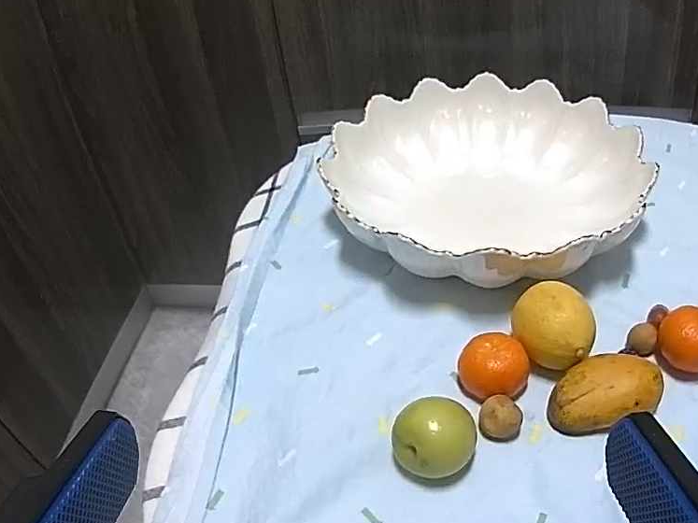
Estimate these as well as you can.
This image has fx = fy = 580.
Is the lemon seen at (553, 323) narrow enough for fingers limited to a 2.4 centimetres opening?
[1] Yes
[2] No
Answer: [2] No
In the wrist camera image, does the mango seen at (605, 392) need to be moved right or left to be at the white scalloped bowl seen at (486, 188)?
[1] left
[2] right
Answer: [1] left
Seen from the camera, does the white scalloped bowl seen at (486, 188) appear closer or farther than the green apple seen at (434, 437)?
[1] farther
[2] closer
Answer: [1] farther
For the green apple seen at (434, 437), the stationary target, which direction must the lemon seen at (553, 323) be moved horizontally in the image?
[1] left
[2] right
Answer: [1] left
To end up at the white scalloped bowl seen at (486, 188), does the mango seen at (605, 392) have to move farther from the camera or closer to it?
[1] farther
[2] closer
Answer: [1] farther
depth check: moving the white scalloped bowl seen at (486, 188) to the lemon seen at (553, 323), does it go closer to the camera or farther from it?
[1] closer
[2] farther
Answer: [1] closer
